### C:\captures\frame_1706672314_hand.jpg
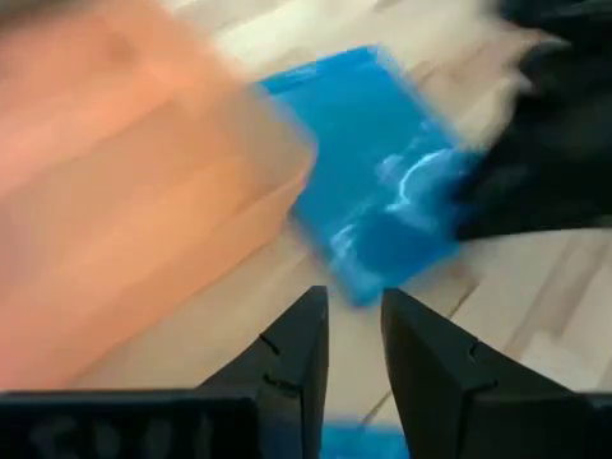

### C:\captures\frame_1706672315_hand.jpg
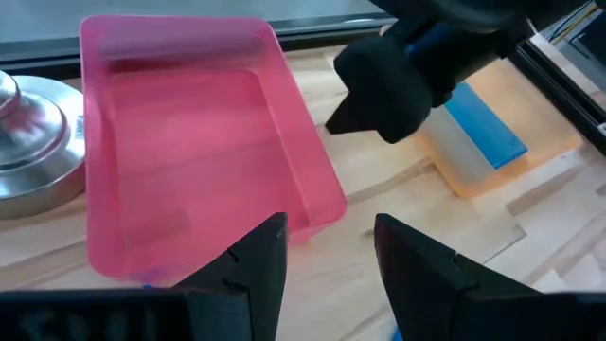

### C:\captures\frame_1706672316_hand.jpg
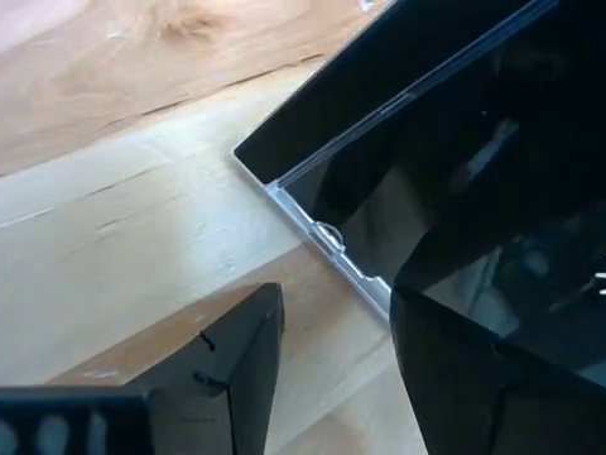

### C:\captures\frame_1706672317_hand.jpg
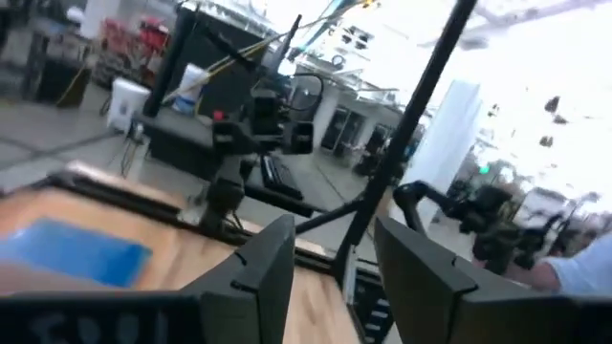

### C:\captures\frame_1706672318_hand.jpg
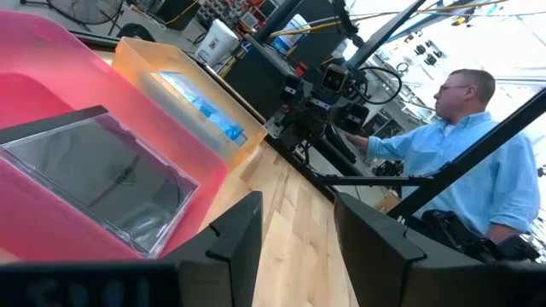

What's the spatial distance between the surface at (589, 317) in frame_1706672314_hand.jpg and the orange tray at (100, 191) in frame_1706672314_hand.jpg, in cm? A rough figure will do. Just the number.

34

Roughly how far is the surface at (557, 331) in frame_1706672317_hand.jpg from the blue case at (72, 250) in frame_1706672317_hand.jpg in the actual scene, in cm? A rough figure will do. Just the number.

64

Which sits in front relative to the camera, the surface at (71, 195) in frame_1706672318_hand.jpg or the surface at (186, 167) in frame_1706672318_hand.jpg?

surface at (71, 195) in frame_1706672318_hand.jpg

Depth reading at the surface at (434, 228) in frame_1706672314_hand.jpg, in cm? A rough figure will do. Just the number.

28

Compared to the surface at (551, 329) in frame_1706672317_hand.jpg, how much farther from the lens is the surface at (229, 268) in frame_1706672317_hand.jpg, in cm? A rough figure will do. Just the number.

3

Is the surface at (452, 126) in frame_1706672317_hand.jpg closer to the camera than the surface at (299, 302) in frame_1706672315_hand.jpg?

No.

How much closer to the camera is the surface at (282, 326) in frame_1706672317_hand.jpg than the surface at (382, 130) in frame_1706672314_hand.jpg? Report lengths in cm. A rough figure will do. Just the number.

23

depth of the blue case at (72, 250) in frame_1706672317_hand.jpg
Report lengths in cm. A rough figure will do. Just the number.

51

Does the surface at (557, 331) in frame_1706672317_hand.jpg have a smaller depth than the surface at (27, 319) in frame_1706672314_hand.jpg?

Yes.

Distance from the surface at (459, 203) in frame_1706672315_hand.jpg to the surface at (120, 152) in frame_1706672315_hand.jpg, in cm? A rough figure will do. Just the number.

40

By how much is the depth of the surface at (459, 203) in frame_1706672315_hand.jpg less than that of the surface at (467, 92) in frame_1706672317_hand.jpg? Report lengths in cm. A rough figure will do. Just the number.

309

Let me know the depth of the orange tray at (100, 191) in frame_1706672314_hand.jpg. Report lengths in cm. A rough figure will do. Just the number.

27

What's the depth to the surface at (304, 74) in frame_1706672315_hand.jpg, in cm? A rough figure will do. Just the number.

43

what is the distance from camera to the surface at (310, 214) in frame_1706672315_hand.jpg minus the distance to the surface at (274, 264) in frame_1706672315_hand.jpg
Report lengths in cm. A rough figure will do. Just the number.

25

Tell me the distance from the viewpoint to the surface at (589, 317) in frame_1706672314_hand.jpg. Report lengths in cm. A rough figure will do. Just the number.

28

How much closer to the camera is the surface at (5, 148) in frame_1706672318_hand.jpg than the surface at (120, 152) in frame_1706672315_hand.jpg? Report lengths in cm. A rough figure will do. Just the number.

9

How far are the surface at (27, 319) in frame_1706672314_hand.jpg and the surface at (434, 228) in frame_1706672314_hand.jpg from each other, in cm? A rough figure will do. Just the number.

25

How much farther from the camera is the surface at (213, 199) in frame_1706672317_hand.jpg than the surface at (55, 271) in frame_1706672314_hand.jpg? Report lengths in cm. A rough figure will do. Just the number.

53

